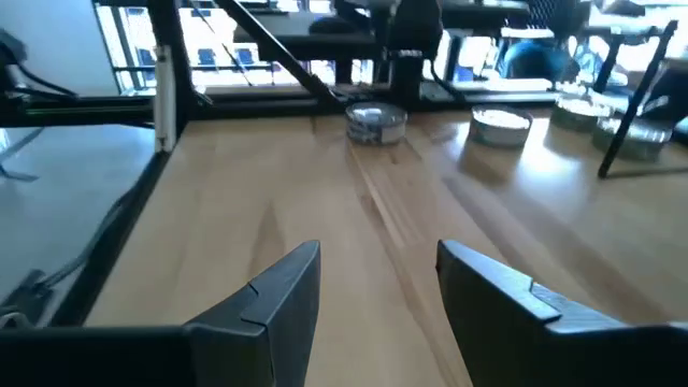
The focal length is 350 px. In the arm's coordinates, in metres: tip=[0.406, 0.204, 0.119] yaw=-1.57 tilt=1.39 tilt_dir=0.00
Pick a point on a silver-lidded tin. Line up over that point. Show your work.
Silver-lidded tin: at (376, 119)
Where the gripper would land: below the image
Gap right in the image ≈ 0.025 m
Gap up in the image ≈ 0.380 m
Image right, in the arm's axes = (cos(yaw), sin(yaw)) = (cos(-1.57), sin(-1.57)) = (0.001, -1.000)
Image up, in the arm's axes = (-sin(yaw), cos(yaw)) = (1.000, 0.001)
Move = gap right * image right + gap up * image up = 0.025 * (0.001, -1.000) + 0.380 * (1.000, 0.001) = (0.380, -0.025) m
New position = tip + move = (0.406, 0.204) + (0.380, -0.025) = (0.786, 0.179) m
Length of the move = sqrt(0.380^2 + (-0.025)^2) = 0.381 m
Lined up already (within 0.02 m)? 0.381 >= 0.02, so no
